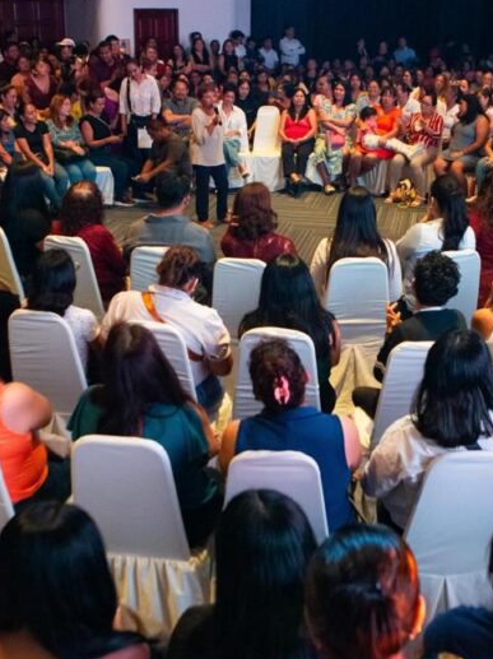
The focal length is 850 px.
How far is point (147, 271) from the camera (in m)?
4.695
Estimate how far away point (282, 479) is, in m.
2.428
